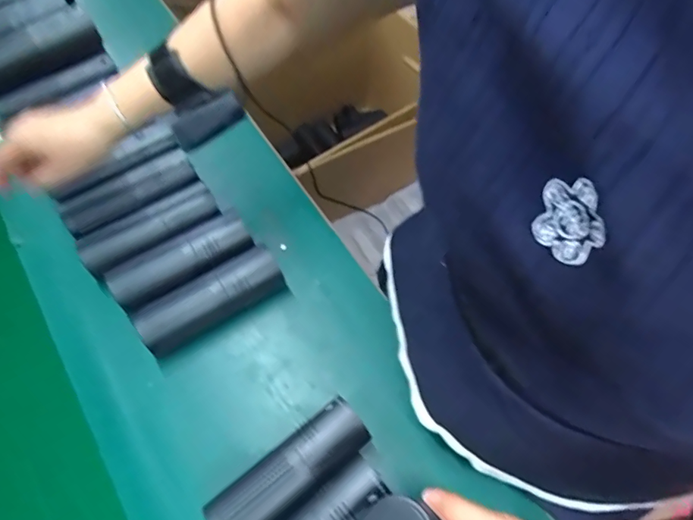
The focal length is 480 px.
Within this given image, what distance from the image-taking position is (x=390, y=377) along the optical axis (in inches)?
21.15

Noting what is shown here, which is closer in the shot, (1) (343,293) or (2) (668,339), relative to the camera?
(2) (668,339)

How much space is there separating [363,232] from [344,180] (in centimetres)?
14.5

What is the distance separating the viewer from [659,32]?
0.161 metres

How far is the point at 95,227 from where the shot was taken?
56.4cm

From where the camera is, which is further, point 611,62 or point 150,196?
point 150,196

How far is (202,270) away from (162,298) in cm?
5.2

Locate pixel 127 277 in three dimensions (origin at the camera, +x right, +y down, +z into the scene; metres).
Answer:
(-0.246, 0.020, 0.537)

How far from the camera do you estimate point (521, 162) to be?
0.703 ft

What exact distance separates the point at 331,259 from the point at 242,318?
135 millimetres

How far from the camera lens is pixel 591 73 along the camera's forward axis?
18.1cm

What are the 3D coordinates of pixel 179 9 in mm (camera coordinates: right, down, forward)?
(-475, -711, 1356)

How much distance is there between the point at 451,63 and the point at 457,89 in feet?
0.044

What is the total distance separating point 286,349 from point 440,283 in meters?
0.231

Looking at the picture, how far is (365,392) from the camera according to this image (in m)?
0.530

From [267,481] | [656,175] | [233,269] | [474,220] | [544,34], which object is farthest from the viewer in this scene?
[233,269]

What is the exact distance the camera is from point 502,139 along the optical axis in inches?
8.68

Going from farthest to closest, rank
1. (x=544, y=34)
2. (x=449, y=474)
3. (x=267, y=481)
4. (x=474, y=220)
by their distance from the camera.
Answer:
(x=449, y=474)
(x=267, y=481)
(x=474, y=220)
(x=544, y=34)

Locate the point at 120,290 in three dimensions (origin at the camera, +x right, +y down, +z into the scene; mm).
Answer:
(-250, 34, 530)

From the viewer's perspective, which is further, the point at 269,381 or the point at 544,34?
the point at 269,381

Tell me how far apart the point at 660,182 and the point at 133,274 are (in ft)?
1.678

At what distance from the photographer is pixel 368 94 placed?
5.175ft

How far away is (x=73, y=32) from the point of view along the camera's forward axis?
2.394ft
